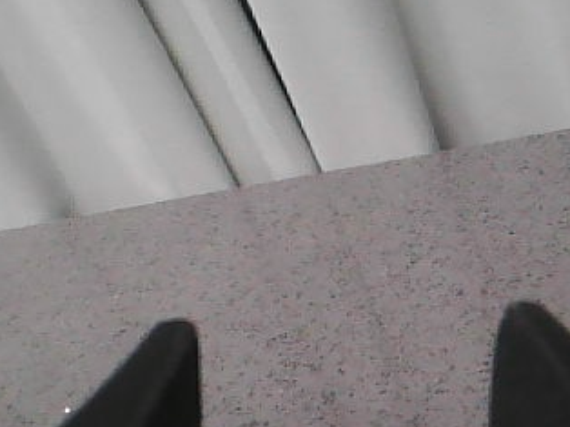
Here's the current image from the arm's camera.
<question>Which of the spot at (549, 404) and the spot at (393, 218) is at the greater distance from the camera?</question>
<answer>The spot at (393, 218)</answer>
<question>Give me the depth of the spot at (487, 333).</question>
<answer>About 18.7 inches</answer>
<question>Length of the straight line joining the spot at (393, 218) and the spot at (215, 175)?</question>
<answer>About 7.3 inches</answer>
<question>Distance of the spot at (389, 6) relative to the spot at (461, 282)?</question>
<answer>About 8.3 inches</answer>
